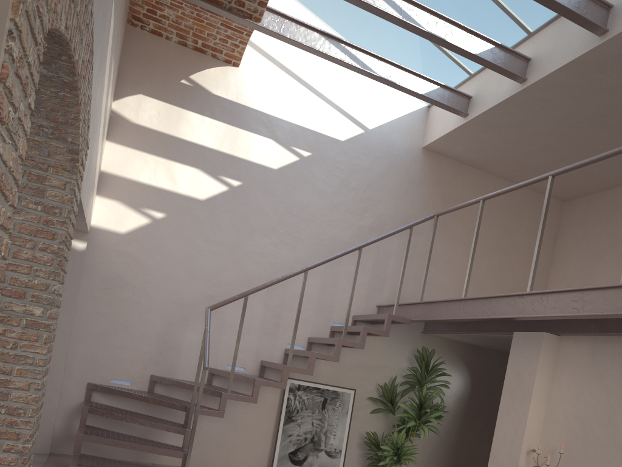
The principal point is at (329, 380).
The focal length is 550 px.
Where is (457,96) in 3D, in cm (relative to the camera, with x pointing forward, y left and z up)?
(591, -137, 305)

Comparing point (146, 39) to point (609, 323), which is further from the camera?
point (146, 39)

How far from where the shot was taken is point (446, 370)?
7.23m

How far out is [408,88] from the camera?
5.65m

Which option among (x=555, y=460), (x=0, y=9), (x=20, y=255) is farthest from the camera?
(x=555, y=460)

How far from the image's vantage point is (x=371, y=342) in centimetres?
680

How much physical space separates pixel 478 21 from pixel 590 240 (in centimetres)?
316

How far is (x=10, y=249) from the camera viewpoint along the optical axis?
10.8 feet

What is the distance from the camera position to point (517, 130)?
594cm

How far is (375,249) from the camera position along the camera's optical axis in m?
6.71

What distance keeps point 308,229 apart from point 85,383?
2.97m

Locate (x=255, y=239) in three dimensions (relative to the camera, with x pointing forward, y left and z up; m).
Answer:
(6.16, 0.83, 1.58)

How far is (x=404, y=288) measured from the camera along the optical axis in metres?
6.90

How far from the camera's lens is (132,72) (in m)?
5.55

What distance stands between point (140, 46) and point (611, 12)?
4.33 m

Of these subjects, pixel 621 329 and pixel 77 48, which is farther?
pixel 621 329

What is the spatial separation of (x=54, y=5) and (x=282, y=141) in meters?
4.63

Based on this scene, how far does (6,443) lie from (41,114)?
6.27 ft

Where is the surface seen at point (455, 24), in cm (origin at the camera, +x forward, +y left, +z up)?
(481, -110, 311)

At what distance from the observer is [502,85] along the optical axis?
5455 millimetres

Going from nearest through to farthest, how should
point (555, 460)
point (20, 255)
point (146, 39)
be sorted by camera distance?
point (20, 255)
point (555, 460)
point (146, 39)

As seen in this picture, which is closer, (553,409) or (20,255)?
(20,255)

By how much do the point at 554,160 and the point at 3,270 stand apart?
21.0ft
